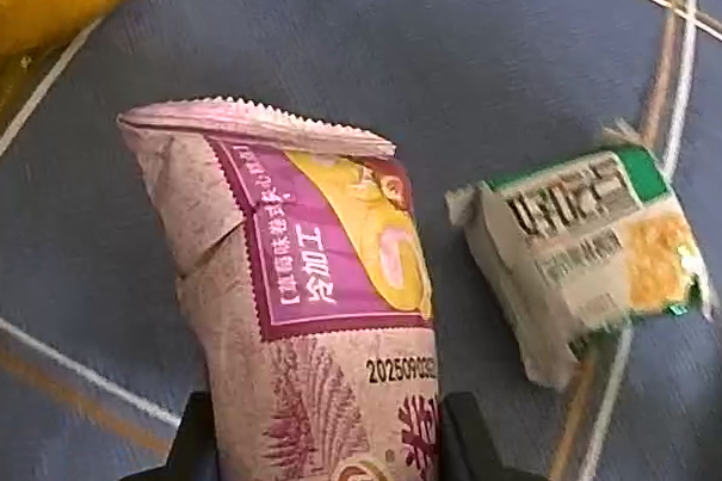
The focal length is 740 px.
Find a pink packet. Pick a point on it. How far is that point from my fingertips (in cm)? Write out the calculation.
Where the fingertips would meet: pixel (323, 418), depth ~ 13.1 cm
Pink packet: pixel (304, 293), depth ~ 10.7 cm
Ahead = object depth - fingertip depth = 10.7 - 13.1 = -2.4 cm
Right of the fingertips ~ -0.3 cm
Down from the fingertips ~ -2.5 cm
Distance = sqrt(ahead**2 + right**2 + down**2) = sqrt((-2.4)**2 + (-0.3)**2 + (-2.5)**2) = 3.5 cm
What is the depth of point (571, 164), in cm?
20.5
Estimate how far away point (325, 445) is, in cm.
10.1
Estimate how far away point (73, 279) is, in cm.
19.4
